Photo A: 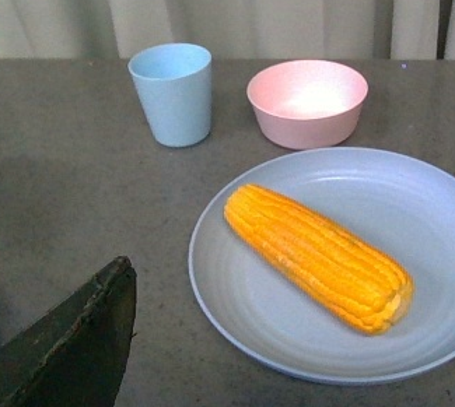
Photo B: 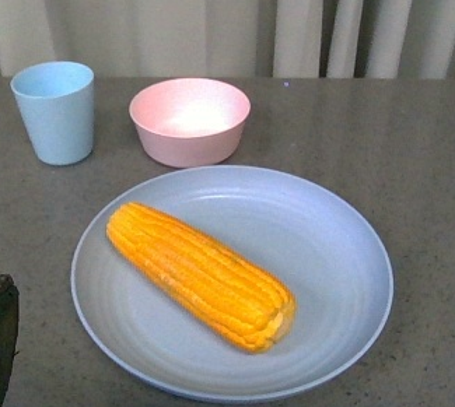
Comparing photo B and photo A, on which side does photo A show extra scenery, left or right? left
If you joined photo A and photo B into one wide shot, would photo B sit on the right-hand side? yes
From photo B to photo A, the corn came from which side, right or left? left
